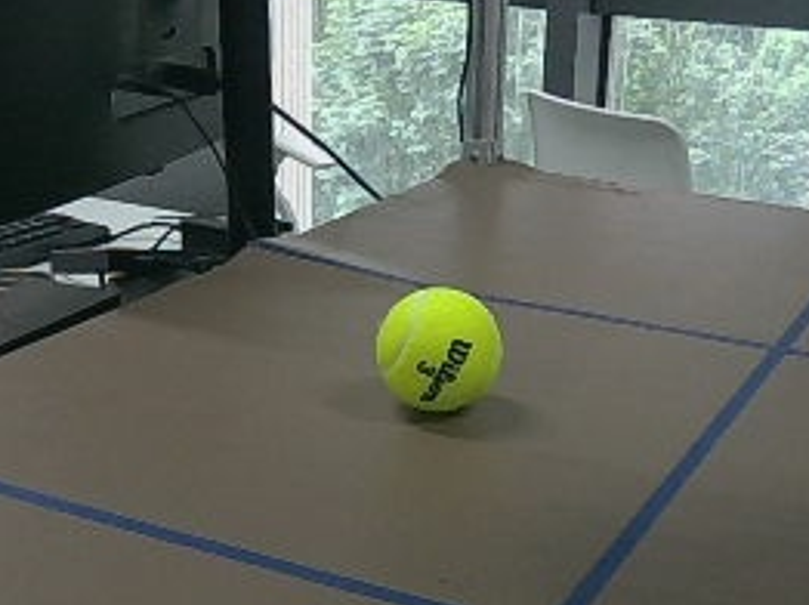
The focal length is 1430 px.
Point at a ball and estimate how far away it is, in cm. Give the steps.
Position in the image: (436, 337)
Edge pixels: (440, 288), (440, 412)
Span in pixels = 412 - 288 = 124 px
Actual span ~ 6.6 cm
Depth = focal length * actual span / span in pixels = 1430 * 6.6 / 124 = 76.1 cm
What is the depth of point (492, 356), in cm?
77.5
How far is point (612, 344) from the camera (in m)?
0.906
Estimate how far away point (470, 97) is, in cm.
135.3
